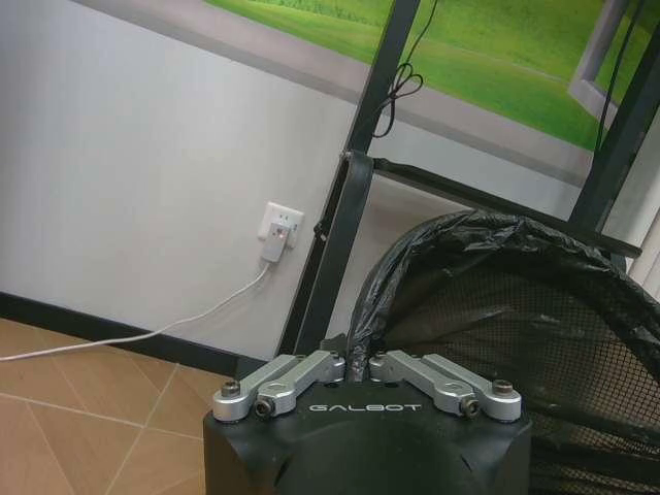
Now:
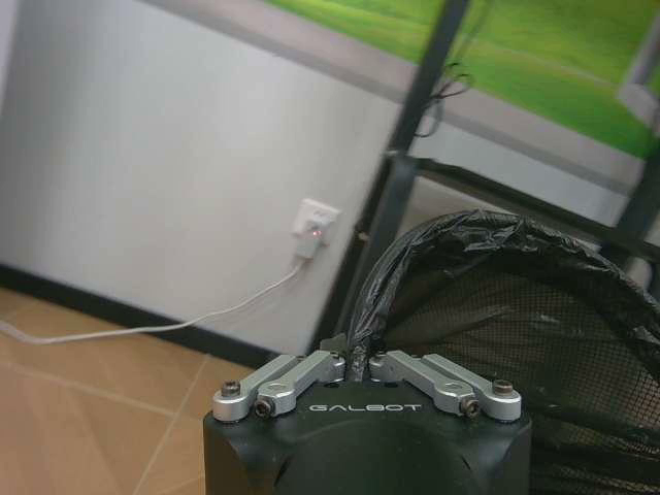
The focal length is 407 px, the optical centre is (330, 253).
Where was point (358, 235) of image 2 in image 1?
[320, 236]
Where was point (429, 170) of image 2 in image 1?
[385, 170]
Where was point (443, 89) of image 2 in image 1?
[398, 88]
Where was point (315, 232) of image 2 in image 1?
[280, 235]
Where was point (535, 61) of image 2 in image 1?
[487, 59]
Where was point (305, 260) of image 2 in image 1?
[272, 263]
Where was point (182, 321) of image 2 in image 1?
[149, 330]
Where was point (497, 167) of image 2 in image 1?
[456, 164]
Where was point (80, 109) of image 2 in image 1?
[32, 120]
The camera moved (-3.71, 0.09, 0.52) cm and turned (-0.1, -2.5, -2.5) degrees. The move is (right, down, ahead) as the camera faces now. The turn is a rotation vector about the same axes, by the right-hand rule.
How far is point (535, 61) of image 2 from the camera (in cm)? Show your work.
In image 1: (487, 59)
Lens distortion: small
Corrected for the turn = (487, 59) rotated by (0.1, 2.5, 2.5) degrees = (516, 62)
Shift in x = 516 - 535 = -19 px
Pixels from centre = 516 - 330 = 186 px
Depth = (focal length * move right - pixels from centre * move ahead) / shift = (407 * (-3.71) - 186 * 0.52) / (-19) = (-1509.97 - 96.72) / (-19) = -1606.69 / (-19) = 84.6 cm
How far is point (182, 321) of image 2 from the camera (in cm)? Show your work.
In image 1: (149, 330)
Lens distortion: small
Corrected for the turn = (149, 330) rotated by (0.1, 2.5, 2.5) degrees = (167, 320)
Shift in x = 167 - 182 = -15 px
Pixels from centre = 167 - 330 = -163 px
Depth = (focal length * move right - pixels from centre * move ahead) / shift = (407 * (-3.71) - (-163) * 0.52) / (-15) = (-1509.97 - (-84.76)) / (-15) = -1425.21 / (-15) = 95.0 cm
